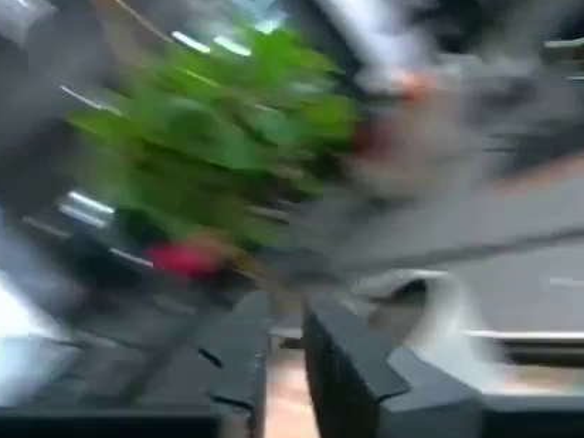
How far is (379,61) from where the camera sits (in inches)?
114.82

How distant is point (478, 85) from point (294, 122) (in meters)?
1.212

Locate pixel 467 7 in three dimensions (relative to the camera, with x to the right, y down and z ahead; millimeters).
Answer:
(1065, -1301, 2994)

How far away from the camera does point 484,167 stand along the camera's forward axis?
8.730 ft

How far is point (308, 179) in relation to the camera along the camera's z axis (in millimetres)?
2633

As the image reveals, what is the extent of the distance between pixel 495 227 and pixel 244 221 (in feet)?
4.040

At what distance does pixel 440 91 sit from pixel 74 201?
2332mm

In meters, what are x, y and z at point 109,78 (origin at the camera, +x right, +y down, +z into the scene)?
(-1.150, -0.885, 2.795)

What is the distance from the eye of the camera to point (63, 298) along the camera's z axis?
265.4 centimetres

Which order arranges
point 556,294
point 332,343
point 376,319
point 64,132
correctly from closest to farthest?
point 332,343 < point 376,319 < point 556,294 < point 64,132

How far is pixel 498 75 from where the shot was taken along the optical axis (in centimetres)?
295.5

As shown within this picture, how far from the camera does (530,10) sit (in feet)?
8.674

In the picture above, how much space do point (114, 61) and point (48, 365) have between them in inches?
72.96

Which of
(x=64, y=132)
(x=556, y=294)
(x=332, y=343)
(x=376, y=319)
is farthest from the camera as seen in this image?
(x=64, y=132)

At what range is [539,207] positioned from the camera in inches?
83.62

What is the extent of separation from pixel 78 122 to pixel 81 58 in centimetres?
40.1

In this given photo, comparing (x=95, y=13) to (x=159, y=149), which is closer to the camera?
(x=159, y=149)

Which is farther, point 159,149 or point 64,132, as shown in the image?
point 64,132

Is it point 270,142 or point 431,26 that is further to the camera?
point 431,26

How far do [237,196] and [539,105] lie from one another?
5.629 feet

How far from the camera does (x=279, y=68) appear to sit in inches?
98.83

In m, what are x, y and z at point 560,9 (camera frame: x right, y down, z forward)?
(1.321, -1.042, 2.465)

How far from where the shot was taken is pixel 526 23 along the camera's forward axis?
2664mm
